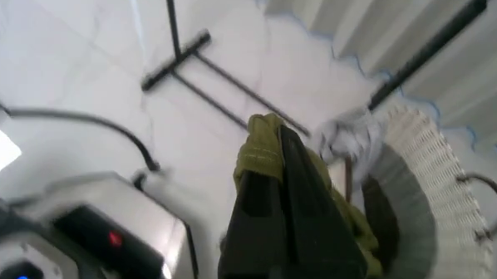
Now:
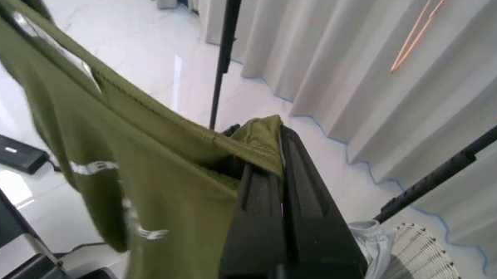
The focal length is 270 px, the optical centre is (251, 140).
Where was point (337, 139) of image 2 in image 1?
[319, 32]
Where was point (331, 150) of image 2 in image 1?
[315, 48]
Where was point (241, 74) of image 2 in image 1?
out of view
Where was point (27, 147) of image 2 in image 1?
out of view
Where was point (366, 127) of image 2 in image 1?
[352, 13]
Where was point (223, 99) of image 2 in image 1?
[186, 5]
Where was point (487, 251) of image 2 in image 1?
[477, 127]
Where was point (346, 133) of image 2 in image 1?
[331, 24]
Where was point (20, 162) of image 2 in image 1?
out of view
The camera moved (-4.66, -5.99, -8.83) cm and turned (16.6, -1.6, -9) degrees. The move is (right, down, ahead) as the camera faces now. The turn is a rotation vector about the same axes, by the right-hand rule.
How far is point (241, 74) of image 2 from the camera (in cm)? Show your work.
Match in image 1: out of view, so can't triangulate
Depth by eye ≈ 170.5 cm
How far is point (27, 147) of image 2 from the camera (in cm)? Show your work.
Match in image 1: out of view, so can't triangulate
Depth by eye ≈ 107.4 cm
